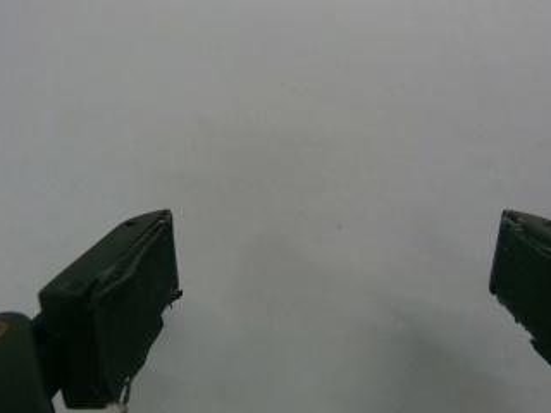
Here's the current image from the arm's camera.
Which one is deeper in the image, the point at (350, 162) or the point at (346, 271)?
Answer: The point at (350, 162)
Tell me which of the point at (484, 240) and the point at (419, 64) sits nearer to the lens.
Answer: The point at (484, 240)
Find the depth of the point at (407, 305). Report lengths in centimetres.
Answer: Around 12.3 cm
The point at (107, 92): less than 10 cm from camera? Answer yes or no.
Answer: No
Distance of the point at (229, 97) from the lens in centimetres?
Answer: Around 17.4 cm
